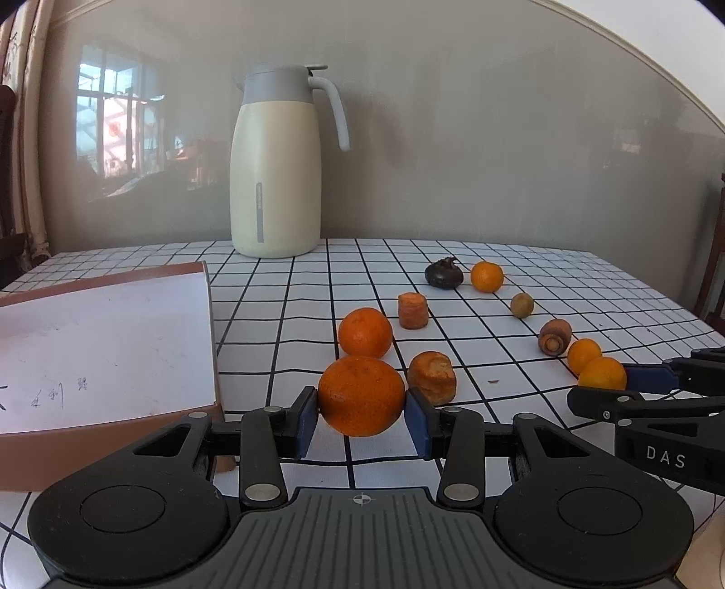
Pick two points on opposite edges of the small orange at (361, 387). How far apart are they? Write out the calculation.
Actual span ≈ 3.5 cm
Edge pixels: (361, 356), (361, 436)
Apparent span = 436 - 356 = 80 px
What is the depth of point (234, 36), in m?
0.409
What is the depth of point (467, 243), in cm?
58.5
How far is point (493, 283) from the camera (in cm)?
37.0
